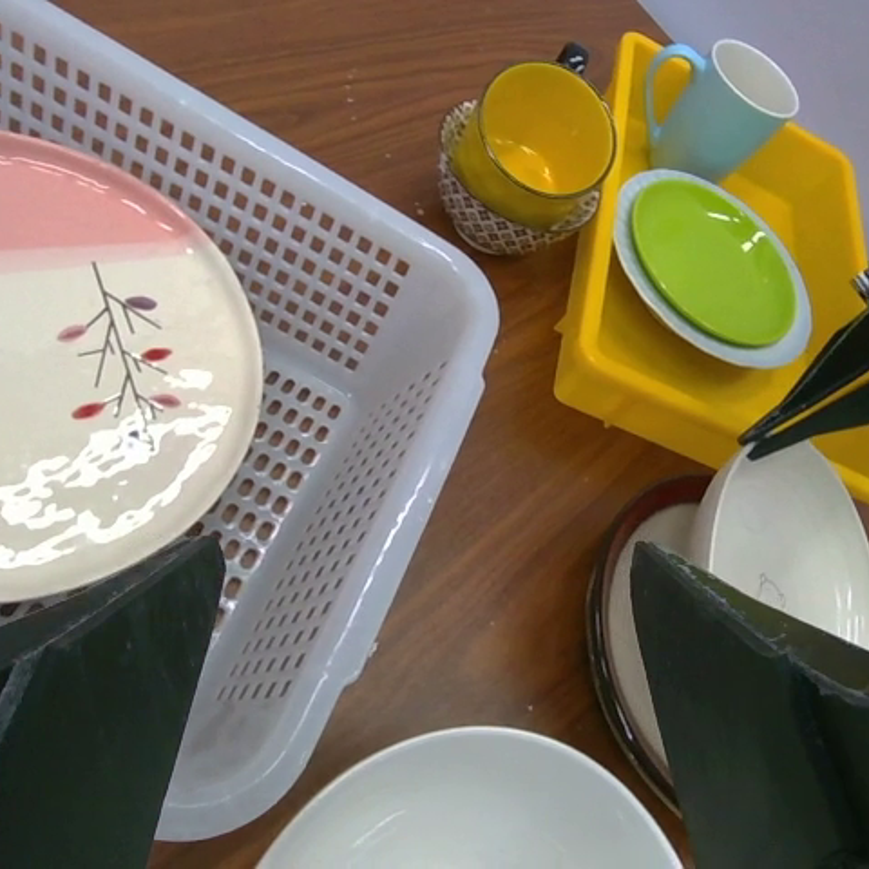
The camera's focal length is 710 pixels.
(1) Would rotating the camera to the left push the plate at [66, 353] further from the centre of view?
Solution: no
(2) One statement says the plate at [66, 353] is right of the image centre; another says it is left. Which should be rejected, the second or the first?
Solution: the first
